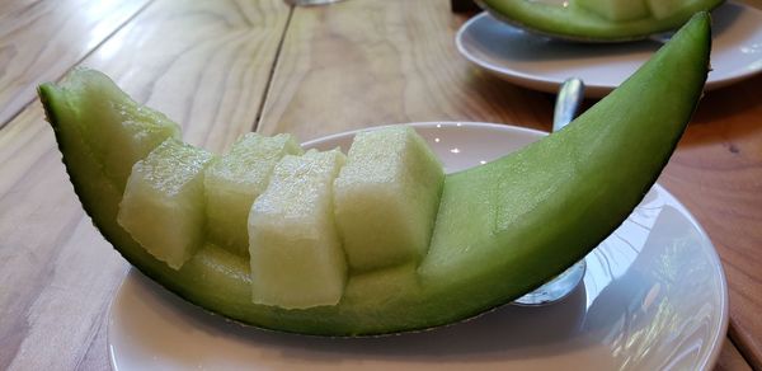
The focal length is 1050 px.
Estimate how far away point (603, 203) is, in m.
0.321
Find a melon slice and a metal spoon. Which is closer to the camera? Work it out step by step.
Melon slice: at (446, 269), depth ≈ 34.1 cm
Metal spoon: at (574, 271), depth ≈ 37.9 cm
Comparison: 34.1 < 37.9
Closer: melon slice
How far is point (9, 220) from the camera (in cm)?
50.2
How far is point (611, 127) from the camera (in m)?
0.327
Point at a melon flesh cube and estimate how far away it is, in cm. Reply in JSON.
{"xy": [297, 235], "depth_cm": 33.9}
